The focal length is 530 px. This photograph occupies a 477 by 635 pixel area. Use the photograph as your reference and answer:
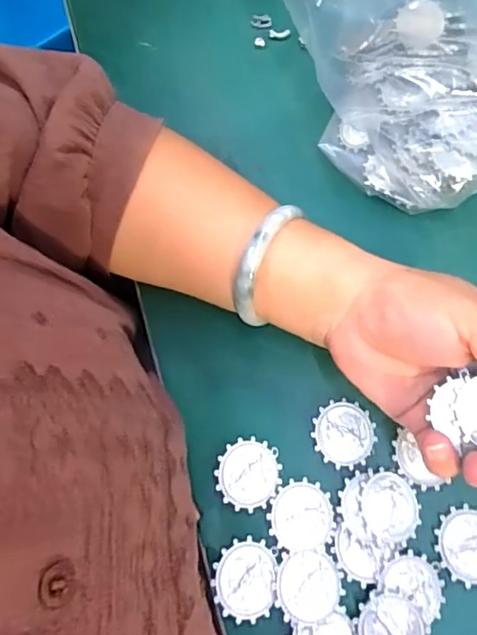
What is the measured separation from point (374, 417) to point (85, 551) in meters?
0.161

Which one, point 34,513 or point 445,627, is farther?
point 445,627

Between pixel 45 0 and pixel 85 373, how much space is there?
28.27 inches

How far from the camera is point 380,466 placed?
30.1cm

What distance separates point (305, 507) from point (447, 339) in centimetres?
12.6

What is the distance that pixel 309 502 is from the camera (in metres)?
0.301

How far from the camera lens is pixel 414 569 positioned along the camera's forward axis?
0.286 meters

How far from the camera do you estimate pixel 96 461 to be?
225 mm

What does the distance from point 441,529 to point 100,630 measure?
169 millimetres

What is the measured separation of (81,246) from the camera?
0.290 m

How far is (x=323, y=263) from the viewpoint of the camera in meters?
0.258

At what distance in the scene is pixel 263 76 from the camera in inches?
14.35

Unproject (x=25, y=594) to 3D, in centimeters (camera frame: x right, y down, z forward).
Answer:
(-6.8, 8.6, 20.1)

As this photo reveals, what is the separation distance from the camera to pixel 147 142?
0.925ft

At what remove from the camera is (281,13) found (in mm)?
364

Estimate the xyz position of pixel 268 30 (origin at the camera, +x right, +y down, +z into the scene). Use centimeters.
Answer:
(2.3, -22.4, 37.3)

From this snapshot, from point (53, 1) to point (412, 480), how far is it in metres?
0.773

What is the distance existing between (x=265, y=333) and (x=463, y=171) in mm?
150

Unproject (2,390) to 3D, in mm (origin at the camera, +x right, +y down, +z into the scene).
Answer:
(-83, 22, 205)
